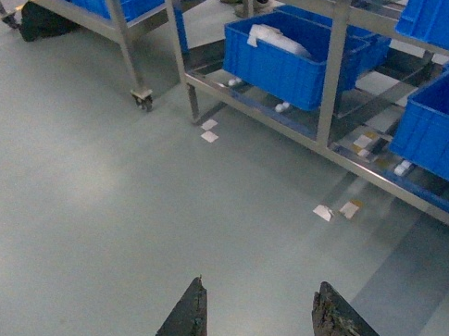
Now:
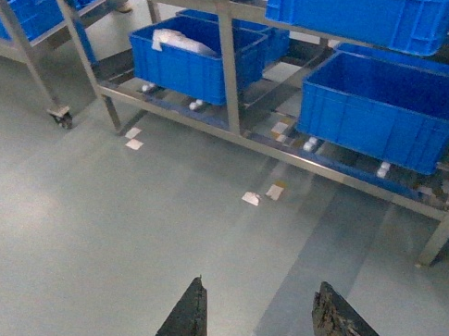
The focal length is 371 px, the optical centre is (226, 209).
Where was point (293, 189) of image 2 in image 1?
[370, 210]
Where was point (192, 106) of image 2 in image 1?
[278, 108]
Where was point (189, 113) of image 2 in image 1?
[273, 115]
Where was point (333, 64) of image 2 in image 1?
[442, 84]
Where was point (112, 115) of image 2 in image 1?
[193, 104]
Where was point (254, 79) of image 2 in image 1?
[346, 87]
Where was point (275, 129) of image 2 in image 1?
[357, 142]
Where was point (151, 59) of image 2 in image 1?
[243, 54]
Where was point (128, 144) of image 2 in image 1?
[203, 136]
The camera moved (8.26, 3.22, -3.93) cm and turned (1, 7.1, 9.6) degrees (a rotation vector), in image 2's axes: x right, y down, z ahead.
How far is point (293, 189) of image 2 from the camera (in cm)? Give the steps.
Same point in image 1: (370, 210)
Lens distortion: small
Corrected for the turn = (370, 210) rotated by (-1, -7.1, -9.6) degrees = (318, 197)
Parallax in x = 318 - 293 = 25 px
Pixels from centre = 318 - 226 = 92 px
Depth = (focal length * move right - pixels from centre * move ahead) / parallax = (371 * 8.26 - 92 * (-3.93)) / 25 = (3064.46 - (-361.56)) / 25 = 3426.02 / 25 = 137.0 cm
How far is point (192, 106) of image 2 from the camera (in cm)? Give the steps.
Same point in image 1: (278, 108)
Lens distortion: small
Corrected for the turn = (278, 108) rotated by (-1, -7.1, -9.6) degrees = (215, 112)
Parallax in x = 215 - 192 = 23 px
Pixels from centre = 215 - 226 = -11 px
Depth = (focal length * move right - pixels from centre * move ahead) / parallax = (371 * 8.26 - (-11) * (-3.93)) / 23 = (3064.46 - 43.23) / 23 = 3021.23 / 23 = 131.4 cm
